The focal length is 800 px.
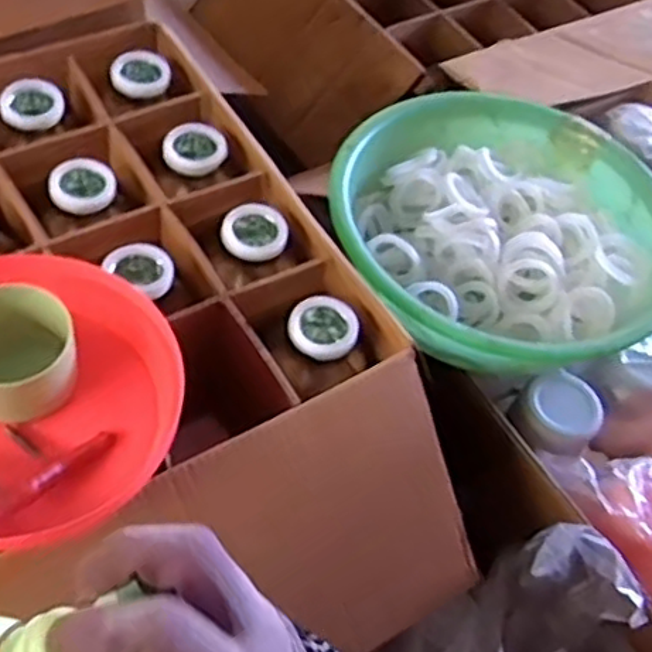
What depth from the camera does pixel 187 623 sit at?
0.836ft

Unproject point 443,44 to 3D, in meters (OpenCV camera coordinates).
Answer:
(0.185, -0.446, 1.317)

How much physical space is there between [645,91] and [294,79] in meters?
0.567

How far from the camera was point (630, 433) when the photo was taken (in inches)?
36.77

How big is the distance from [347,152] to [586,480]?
0.405 metres

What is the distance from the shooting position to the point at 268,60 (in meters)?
1.418

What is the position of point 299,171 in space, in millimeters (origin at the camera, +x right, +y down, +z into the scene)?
(-46, -253, 1337)

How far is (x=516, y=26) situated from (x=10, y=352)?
1066 millimetres

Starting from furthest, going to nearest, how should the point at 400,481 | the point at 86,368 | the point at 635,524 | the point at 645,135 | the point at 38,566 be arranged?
1. the point at 645,135
2. the point at 635,524
3. the point at 400,481
4. the point at 86,368
5. the point at 38,566

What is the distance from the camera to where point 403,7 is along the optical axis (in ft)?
4.550

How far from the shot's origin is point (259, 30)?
139.1 cm

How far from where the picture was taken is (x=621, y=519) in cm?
76.4

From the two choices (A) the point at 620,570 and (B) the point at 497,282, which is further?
(B) the point at 497,282

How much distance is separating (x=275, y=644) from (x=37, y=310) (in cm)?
37.4

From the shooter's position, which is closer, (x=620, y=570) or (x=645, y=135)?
(x=620, y=570)

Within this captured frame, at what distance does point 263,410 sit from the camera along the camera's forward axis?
817mm

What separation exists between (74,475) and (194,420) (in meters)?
0.276

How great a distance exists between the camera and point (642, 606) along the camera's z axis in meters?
0.694

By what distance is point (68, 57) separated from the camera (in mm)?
824

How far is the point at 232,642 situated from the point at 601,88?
3.526 feet

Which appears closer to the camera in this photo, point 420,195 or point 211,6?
point 420,195

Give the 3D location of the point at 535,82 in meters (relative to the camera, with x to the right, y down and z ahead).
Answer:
(0.294, -0.342, 1.177)

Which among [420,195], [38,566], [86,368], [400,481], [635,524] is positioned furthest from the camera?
[420,195]
